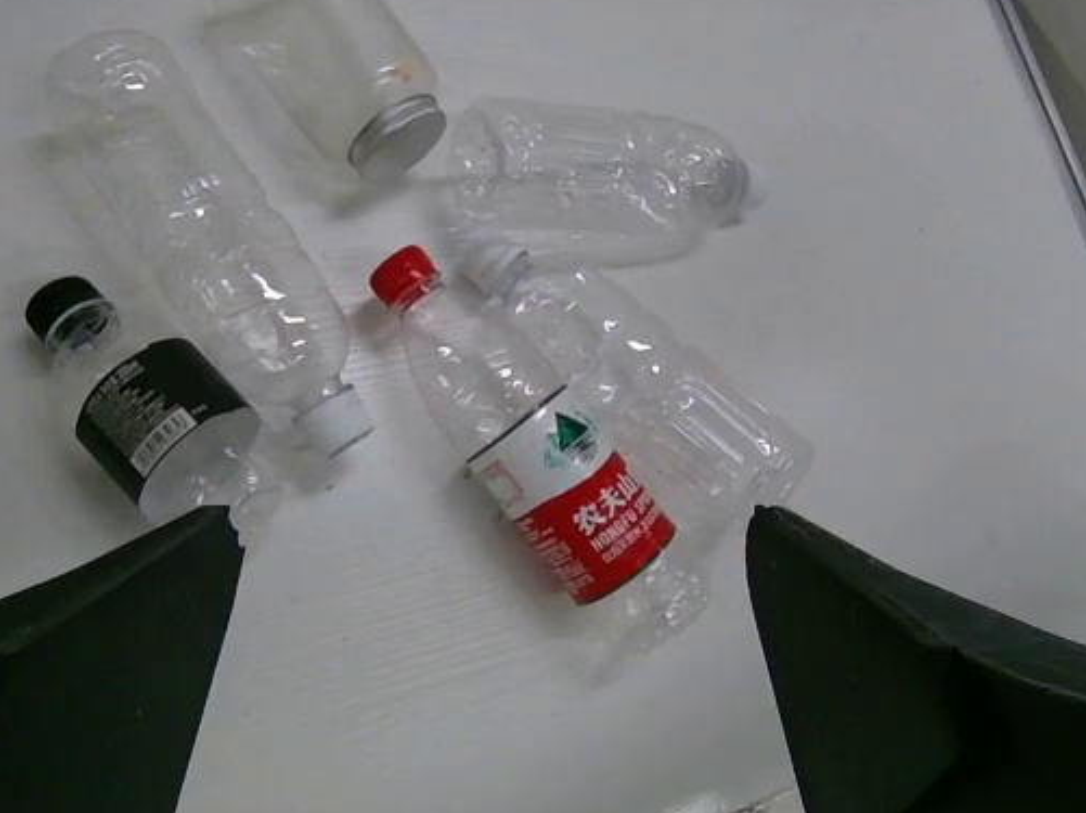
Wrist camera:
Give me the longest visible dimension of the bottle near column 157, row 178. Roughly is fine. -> Around 22 centimeters.
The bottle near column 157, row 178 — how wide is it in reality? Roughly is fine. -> Around 6 centimeters.
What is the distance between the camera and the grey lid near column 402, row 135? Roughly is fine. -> Around 42 centimeters.
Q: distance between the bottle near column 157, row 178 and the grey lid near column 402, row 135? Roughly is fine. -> Around 12 centimeters.
